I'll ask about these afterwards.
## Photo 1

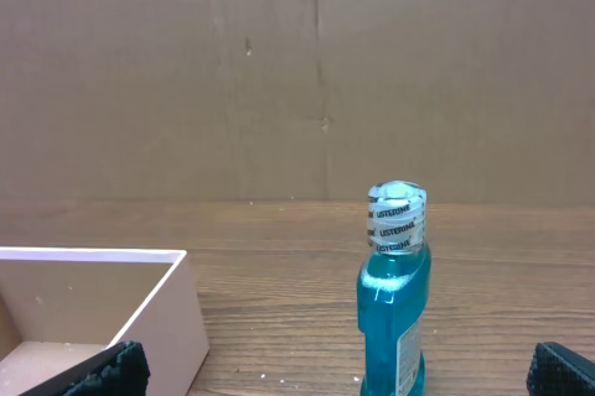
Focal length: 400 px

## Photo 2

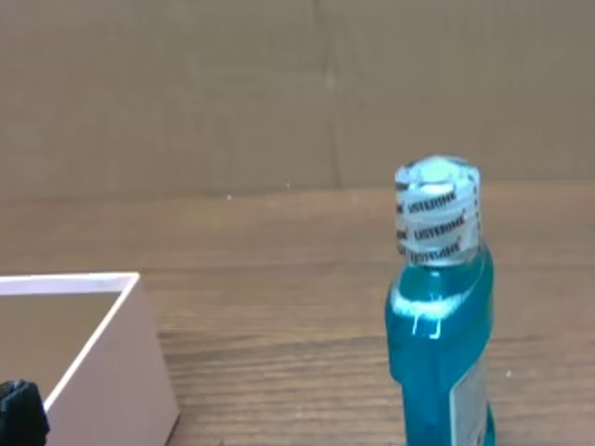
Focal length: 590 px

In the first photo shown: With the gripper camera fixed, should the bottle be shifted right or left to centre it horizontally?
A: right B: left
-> B
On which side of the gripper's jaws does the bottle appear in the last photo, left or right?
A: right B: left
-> A
